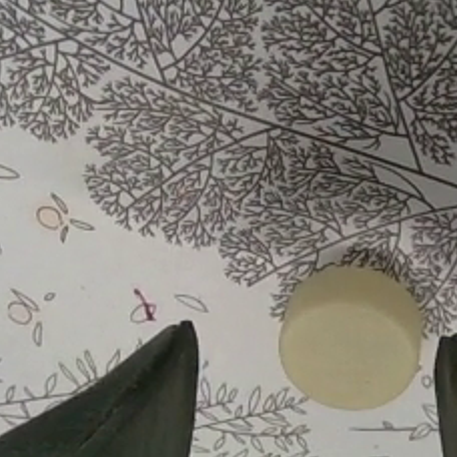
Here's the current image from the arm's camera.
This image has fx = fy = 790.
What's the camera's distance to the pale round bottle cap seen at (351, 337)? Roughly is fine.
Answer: 6 in.
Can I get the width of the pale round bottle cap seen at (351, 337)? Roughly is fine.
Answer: 1 in.
